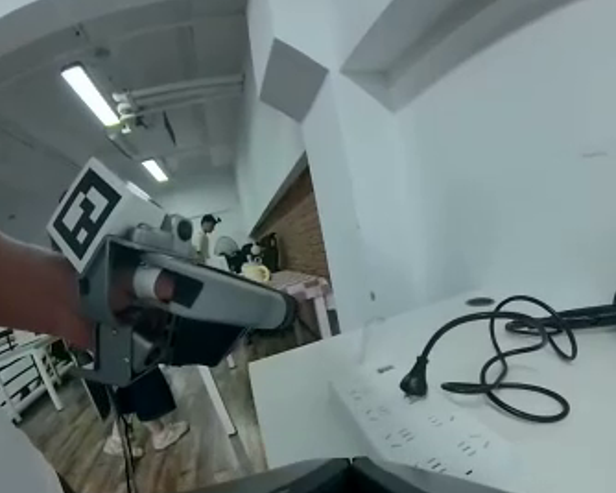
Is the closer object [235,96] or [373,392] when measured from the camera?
[373,392]

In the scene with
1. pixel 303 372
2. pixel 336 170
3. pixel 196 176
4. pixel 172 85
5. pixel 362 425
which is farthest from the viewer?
pixel 196 176

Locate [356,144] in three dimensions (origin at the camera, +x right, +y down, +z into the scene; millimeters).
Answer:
(158, -349, 952)

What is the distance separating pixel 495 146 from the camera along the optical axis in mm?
584

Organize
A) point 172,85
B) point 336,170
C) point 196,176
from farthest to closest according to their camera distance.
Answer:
point 196,176, point 172,85, point 336,170

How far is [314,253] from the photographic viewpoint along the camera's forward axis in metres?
2.334

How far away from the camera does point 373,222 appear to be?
0.952m

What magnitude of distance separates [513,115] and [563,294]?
1.340ft

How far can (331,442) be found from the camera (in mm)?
239

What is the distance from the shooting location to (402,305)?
96.3cm

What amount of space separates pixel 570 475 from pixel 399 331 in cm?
39.5

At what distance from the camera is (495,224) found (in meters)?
0.609

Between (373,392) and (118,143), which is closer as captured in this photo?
(373,392)

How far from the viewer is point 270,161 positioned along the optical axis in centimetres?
265.4

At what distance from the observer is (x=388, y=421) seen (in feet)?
0.720

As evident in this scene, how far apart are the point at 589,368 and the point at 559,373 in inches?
1.76

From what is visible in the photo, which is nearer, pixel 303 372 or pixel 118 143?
pixel 303 372

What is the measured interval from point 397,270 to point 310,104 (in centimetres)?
79.3

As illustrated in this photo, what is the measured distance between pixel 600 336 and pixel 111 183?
60.3cm

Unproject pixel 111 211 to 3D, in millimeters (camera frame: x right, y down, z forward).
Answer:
(-134, -29, 181)

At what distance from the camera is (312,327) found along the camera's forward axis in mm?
2764

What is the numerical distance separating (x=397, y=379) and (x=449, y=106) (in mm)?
758

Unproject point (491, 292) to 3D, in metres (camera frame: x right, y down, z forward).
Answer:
(0.475, 0.101, 0.623)
